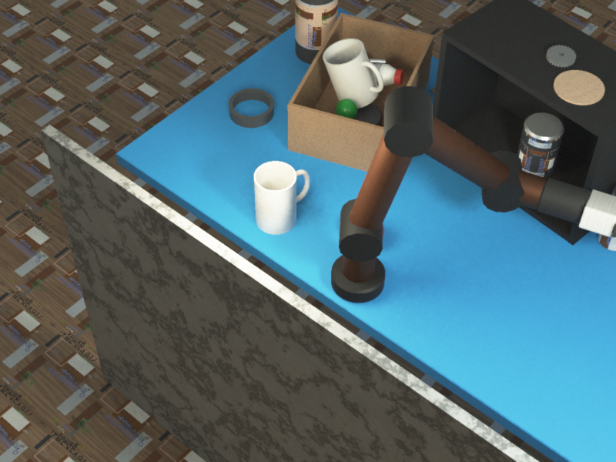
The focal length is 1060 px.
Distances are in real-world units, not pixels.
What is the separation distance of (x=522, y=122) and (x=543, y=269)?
1.210ft

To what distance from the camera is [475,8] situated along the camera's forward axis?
11.271 feet

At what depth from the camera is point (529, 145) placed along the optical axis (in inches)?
77.22

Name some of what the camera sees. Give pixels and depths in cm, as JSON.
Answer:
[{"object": "gear", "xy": [560, 55], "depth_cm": 183.3}, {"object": "mug", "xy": [278, 203], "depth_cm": 187.5}]

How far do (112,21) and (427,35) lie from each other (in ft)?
5.060

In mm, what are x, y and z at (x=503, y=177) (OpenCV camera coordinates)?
(325, -89, 1749)

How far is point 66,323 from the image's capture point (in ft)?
8.530

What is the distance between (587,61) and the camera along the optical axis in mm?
1838

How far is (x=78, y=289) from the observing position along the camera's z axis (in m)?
2.669

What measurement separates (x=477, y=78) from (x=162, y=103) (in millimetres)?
1316

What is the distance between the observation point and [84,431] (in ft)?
7.879

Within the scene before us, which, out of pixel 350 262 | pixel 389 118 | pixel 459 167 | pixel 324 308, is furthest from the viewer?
pixel 324 308

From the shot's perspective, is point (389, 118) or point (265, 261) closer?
point (389, 118)

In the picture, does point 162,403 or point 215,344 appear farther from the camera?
point 162,403

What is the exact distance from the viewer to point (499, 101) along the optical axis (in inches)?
84.74

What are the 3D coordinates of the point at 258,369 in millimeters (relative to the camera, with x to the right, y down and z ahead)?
(-88, 246, 1866)

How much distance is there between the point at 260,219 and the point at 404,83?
497 millimetres

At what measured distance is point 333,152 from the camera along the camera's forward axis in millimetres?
2040
